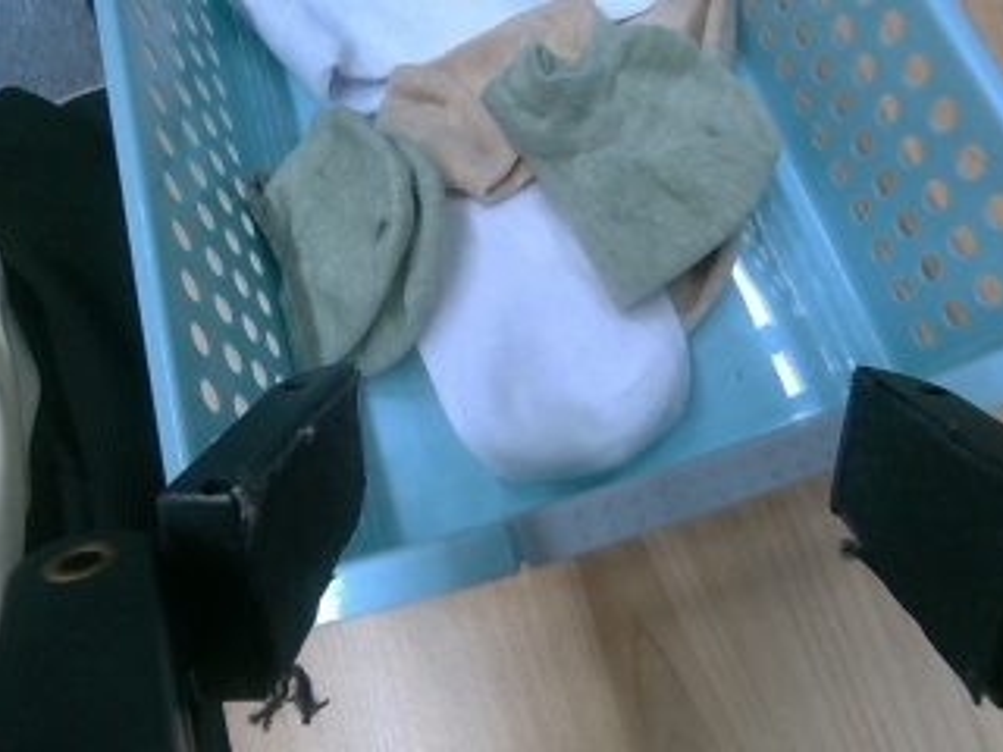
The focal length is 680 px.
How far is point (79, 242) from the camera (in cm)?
26.5
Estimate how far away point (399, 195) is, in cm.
19.6
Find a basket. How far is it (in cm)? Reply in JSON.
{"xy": [932, 267], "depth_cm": 19.7}
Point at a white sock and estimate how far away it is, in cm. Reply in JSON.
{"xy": [559, 368], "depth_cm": 20.8}
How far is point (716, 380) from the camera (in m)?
0.226
